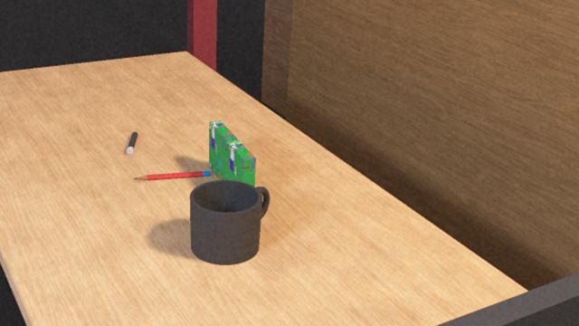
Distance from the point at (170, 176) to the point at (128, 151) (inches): 4.6 in
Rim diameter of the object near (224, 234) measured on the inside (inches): 3.3 in
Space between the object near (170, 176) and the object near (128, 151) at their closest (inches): 3.7 in
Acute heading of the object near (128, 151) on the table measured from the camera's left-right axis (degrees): 86°
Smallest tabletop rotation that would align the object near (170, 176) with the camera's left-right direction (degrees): 15°
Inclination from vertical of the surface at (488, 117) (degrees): 0°
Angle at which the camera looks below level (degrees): 26°
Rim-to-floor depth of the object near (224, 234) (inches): 2.6 in
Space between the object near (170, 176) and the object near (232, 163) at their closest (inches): 0.3 in
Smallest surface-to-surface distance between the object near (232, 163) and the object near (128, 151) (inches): 5.2 in
